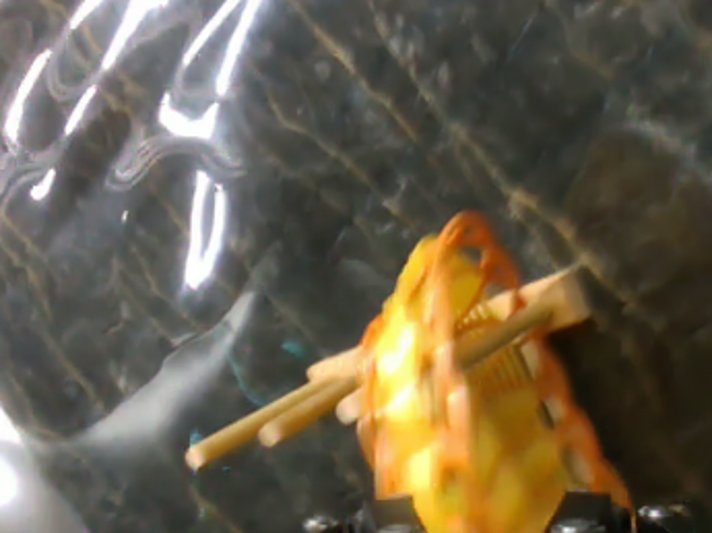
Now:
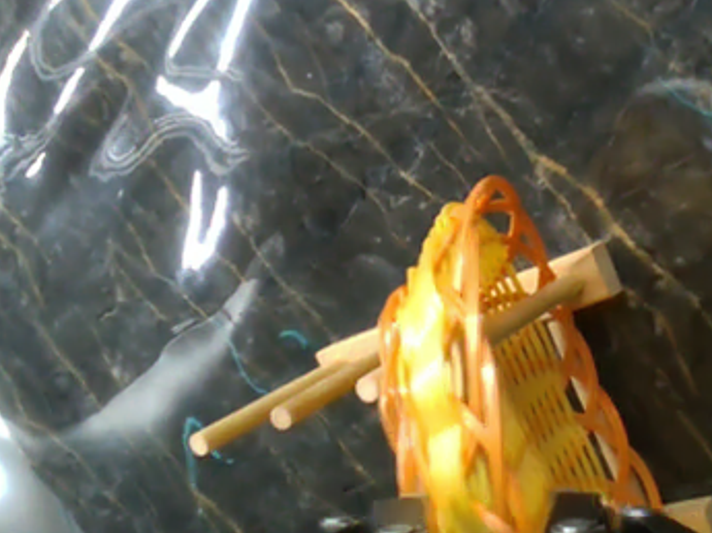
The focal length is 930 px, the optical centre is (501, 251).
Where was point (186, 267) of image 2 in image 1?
[186, 286]
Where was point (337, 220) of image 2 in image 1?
[326, 245]
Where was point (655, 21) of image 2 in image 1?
[614, 70]
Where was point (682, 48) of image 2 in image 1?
[639, 95]
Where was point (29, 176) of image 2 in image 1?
[38, 198]
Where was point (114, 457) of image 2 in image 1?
[120, 463]
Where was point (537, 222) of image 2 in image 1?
[509, 252]
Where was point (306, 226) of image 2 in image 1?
[297, 252]
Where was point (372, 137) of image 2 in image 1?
[358, 169]
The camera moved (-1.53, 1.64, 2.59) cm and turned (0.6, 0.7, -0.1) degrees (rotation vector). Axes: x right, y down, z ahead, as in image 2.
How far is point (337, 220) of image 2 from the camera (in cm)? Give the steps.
Same point in image 1: (326, 245)
Lens distortion: small
With the camera's turn undone = (326, 245) rotated by (-0.6, -0.7, 0.1) degrees = (314, 254)
Parallax in y = 254 - 220 = 34 px
Pixels from centre = 254 - 251 = 3 px
Depth = (focal length * move down - pixels from centre * move ahead) / parallax = (930 * 1.64 - 3 * 2.59) / 34 = (1525.2 - 7.77) / 34 = 1517.43 / 34 = 44.6 cm
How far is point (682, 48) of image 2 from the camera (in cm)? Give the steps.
Same point in image 1: (639, 95)
Lens distortion: small
With the camera's turn undone = (639, 95) rotated by (-0.6, -0.7, 0.1) degrees = (627, 105)
Parallax in y = 105 - 48 = 57 px
Pixels from centre = 105 - 251 = -146 px
Depth = (focal length * move down - pixels from centre * move ahead) / parallax = (930 * 1.64 - (-146) * 2.59) / 57 = (1525.2 - (-378.14)) / 57 = 1903.34 / 57 = 33.4 cm
